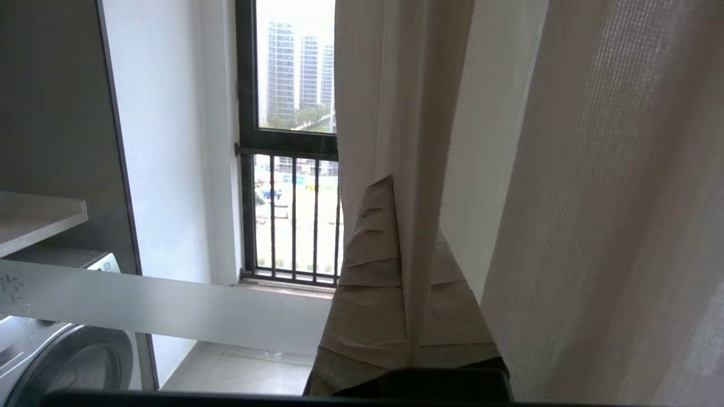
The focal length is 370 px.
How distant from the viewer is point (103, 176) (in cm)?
129.7

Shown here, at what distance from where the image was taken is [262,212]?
6.794 ft

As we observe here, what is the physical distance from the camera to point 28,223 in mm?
1210

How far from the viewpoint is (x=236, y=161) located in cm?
191.3

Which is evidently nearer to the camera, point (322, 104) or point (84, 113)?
point (84, 113)

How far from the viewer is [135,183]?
4.462ft

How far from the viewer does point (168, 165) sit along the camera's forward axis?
1.543m

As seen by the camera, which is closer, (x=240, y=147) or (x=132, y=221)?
(x=132, y=221)

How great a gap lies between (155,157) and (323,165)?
782 millimetres

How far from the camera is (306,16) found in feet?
5.714

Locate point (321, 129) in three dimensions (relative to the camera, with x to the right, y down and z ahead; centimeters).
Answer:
(-22.6, -41.7, 192.3)

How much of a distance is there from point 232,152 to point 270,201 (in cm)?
33.2

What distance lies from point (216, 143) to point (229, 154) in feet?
0.267

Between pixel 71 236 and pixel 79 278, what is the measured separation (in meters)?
1.197

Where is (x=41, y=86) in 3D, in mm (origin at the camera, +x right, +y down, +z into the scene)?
(-1075, -411, 1211)

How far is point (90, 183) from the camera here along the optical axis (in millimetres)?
1305

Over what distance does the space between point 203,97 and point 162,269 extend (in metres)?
0.815

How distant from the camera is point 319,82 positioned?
184.6 cm

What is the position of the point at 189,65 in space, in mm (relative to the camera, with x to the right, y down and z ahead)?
(-772, -638, 1609)

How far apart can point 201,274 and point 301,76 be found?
1131mm
